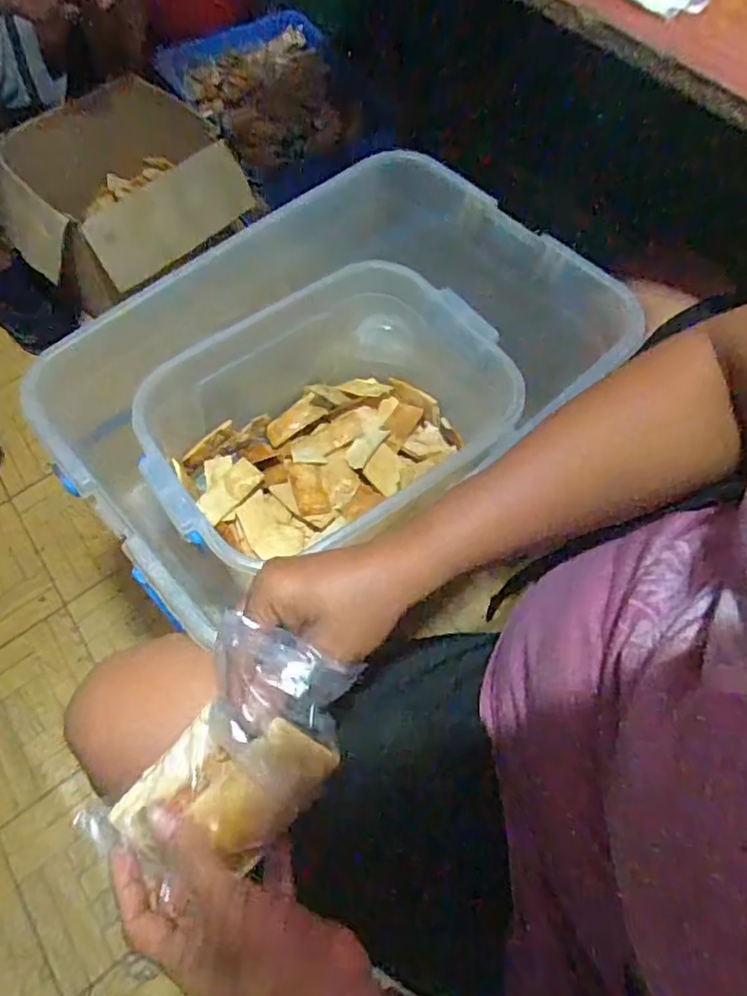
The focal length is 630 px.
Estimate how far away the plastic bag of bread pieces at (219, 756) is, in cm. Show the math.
Edges: (302, 640), (144, 853)
True span: about 13.9 cm
Apparent span = sqrt((302 - 144)^2 + (853 - 640)^2) = 265 px
Distance = focal length * true span / apparent span = 630 * 13.9 / 265 = 33.0 cm
